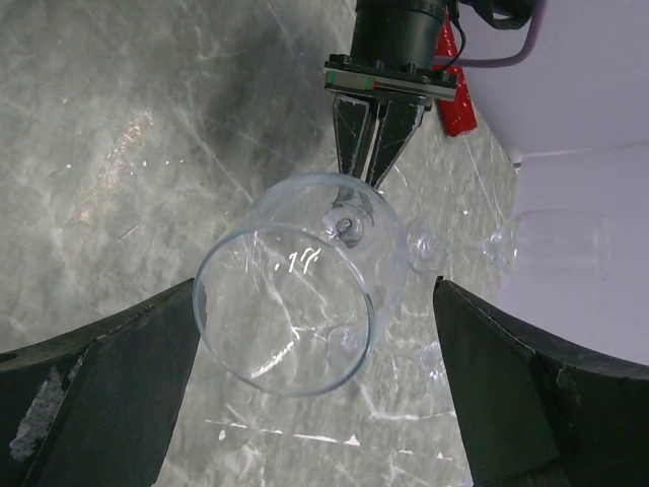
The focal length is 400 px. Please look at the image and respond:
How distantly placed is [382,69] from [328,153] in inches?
6.33

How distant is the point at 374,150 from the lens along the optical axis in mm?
244

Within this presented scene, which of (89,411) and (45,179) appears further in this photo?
(45,179)

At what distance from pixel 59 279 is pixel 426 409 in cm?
44.4

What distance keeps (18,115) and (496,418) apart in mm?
271

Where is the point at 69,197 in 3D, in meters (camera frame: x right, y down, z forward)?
(-0.157, -0.026, 0.236)

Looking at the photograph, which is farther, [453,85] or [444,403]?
[444,403]

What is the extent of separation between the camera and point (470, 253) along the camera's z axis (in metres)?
0.604

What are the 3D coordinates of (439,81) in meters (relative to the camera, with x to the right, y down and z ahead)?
(0.063, -0.094, 0.234)

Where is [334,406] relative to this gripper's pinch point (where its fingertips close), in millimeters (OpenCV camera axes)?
(7, 145, 244)

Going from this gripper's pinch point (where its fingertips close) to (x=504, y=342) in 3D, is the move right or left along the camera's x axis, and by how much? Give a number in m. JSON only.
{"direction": "right", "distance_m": 0.044}

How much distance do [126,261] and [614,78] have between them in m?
0.656

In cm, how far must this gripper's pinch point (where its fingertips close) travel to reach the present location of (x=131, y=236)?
16.9

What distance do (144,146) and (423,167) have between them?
34.7 cm

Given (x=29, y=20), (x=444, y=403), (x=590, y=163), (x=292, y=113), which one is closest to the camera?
(x=29, y=20)

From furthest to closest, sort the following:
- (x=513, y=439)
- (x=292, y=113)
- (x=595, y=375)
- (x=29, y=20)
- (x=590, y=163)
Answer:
(x=590, y=163), (x=292, y=113), (x=29, y=20), (x=513, y=439), (x=595, y=375)

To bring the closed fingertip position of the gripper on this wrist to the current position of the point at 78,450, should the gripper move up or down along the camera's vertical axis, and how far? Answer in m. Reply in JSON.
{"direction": "down", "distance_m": 0.023}

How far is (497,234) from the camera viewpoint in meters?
0.429

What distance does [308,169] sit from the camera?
0.372 meters

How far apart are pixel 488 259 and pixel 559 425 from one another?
0.621 metres

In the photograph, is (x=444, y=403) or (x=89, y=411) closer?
(x=89, y=411)

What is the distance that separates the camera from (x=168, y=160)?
27.8 centimetres

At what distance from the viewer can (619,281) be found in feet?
1.909

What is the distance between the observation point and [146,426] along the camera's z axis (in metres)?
0.105

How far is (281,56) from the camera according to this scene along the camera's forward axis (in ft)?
1.146

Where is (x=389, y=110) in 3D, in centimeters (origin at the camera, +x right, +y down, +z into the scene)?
(3.4, -7.8, 23.6)

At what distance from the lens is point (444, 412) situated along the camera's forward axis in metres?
0.548
